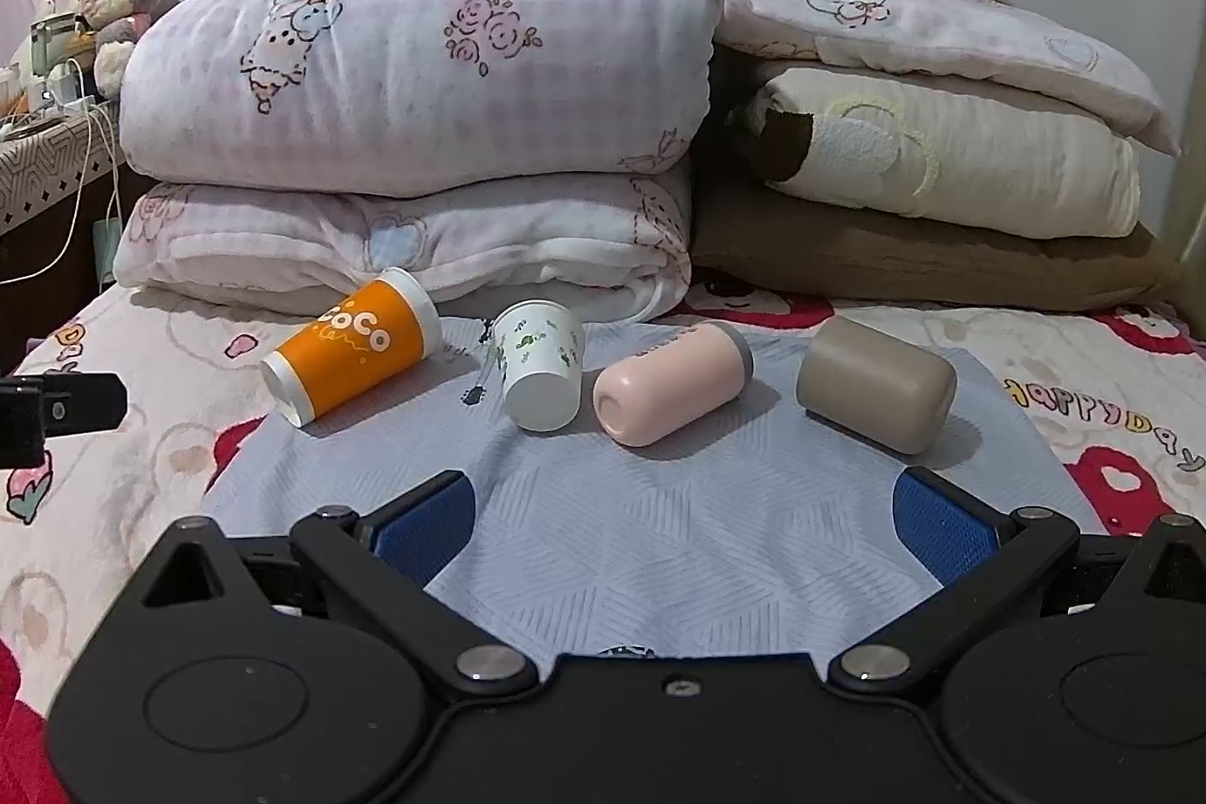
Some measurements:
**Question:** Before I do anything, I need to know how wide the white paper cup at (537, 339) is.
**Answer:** Approx. 5.6 cm.

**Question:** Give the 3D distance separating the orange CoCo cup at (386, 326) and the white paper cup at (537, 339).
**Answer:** Approx. 11.9 cm.

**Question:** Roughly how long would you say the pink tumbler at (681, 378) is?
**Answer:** Approx. 11.8 cm.

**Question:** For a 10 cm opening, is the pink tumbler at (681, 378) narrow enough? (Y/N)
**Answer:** Y.

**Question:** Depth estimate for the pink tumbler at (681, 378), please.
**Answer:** Approx. 42.8 cm.

